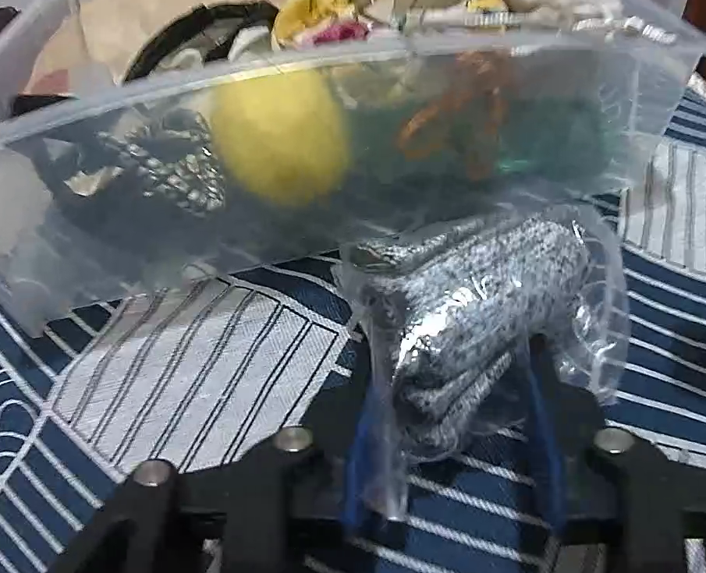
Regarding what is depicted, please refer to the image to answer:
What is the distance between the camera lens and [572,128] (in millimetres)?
136

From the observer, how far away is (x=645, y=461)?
67mm

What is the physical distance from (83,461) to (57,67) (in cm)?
16.4

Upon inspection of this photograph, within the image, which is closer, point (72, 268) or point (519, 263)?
point (519, 263)

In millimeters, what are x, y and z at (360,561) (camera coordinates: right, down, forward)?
(-1, 66, 101)

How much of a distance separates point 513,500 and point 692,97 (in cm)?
23.5

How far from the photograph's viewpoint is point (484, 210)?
0.16m

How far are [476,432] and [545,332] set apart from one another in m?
0.03

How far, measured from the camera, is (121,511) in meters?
0.07

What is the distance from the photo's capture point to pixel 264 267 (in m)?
0.15

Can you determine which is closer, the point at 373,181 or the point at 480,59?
the point at 480,59

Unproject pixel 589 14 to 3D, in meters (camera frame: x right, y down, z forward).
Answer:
(0.072, -0.086, 0.121)

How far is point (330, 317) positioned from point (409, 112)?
63 millimetres

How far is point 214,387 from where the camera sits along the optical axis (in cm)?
13.2

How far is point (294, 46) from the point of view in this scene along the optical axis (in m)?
0.13

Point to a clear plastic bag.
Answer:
(486, 318)

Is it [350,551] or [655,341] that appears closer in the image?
[350,551]

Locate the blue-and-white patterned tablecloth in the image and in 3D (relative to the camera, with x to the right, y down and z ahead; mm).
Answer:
(65, 412), at (-92, 41, 128)

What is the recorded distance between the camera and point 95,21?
0.20m
